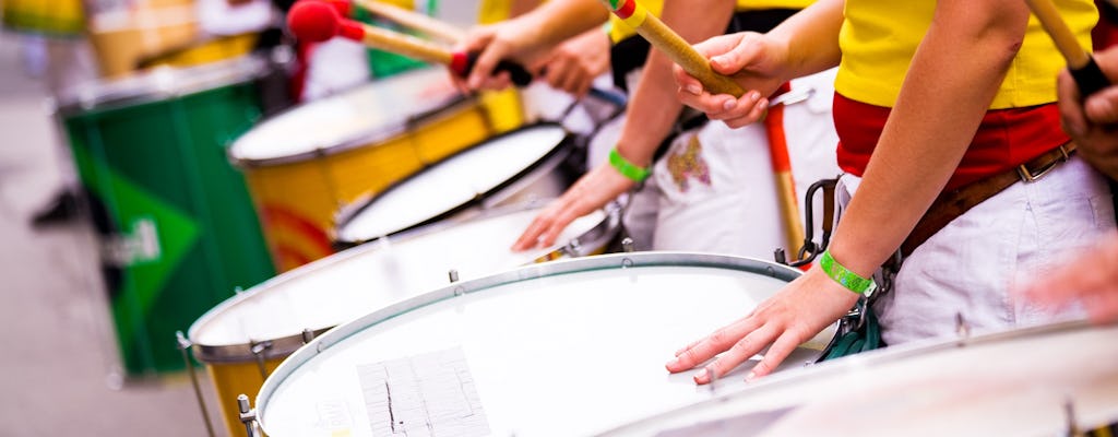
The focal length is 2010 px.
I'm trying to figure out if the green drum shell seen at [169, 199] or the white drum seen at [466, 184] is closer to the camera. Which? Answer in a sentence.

The white drum is nearer the lens.

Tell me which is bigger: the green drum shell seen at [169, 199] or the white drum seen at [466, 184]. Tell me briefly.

Probably the green drum shell.

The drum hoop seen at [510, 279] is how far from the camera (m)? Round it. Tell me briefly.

Approximately 2.0 metres.

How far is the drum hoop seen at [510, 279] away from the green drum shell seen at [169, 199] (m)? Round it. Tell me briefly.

Estimated: 1.6 metres.

